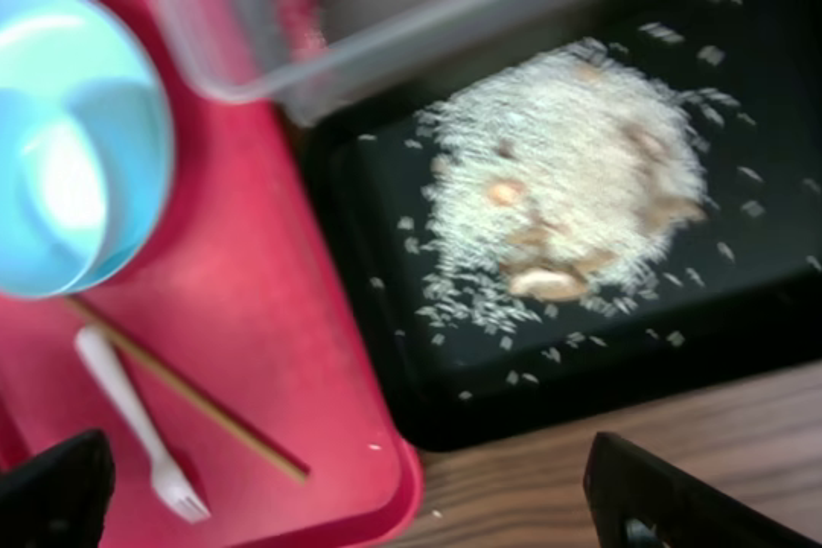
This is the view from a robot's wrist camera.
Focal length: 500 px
To face the light-blue bowl at (37, 61) head-on, the arm should shift in its camera frame up.
The gap from the gripper tips to the black tray at (754, 320) is around 26.3 cm.
The forward distance from the fingertips along the gripper's axis to the red tray at (226, 297) is 20.9 cm.
The distance separating the white fork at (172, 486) from the fingertips is 29.4 cm.
